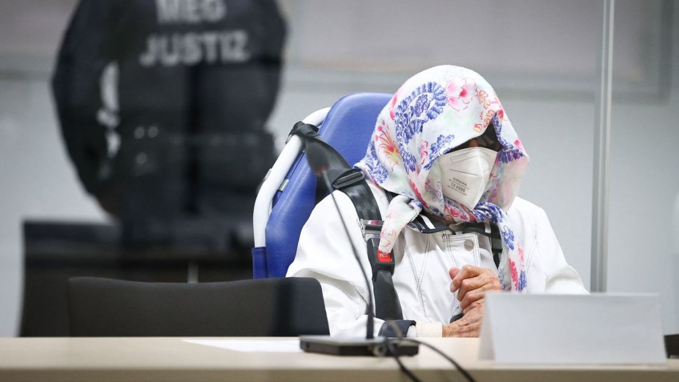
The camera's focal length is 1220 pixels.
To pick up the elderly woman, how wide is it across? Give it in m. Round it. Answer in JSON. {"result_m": 0.5}
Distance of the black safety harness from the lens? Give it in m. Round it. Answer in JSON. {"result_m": 2.3}
